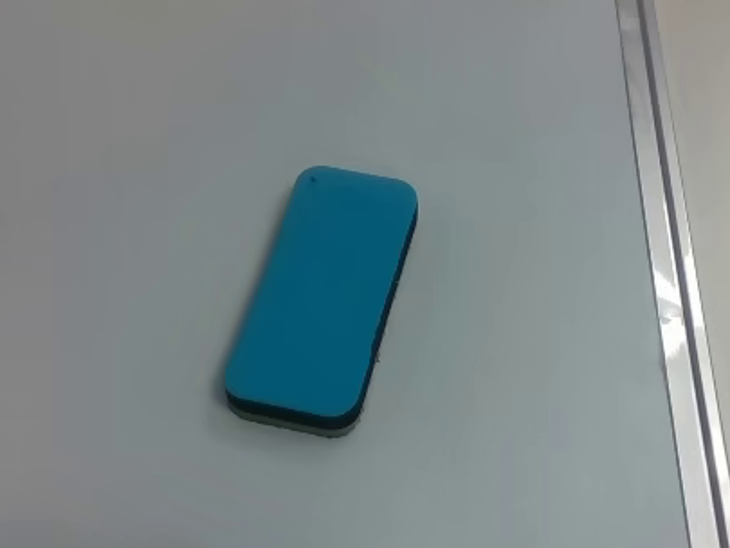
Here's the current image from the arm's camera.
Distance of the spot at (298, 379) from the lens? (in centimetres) 38.8
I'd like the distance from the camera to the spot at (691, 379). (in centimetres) 41.7
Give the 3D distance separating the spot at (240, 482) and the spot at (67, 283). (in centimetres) 11.0
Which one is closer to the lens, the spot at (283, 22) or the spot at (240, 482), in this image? spot at (240, 482)
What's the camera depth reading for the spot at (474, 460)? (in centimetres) 39.8
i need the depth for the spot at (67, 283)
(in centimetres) 43.6
